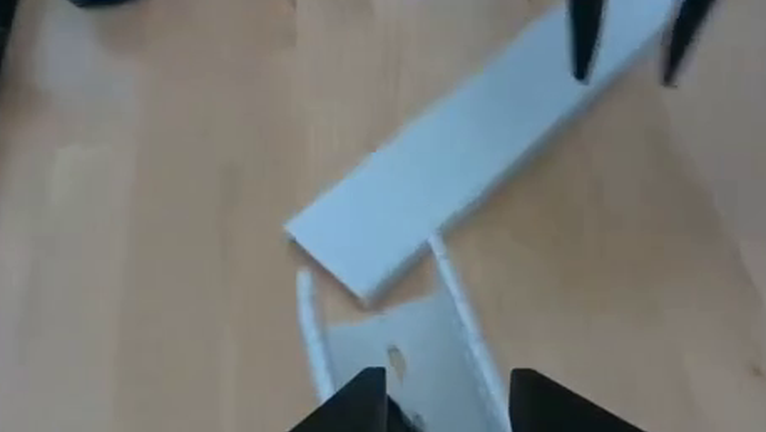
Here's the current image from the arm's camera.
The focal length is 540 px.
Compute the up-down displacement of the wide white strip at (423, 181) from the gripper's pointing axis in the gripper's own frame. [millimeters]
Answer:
up by 22 mm
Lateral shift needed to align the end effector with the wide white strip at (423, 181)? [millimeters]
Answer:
left by 3 mm
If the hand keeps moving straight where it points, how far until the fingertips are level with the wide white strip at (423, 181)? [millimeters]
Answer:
146 mm
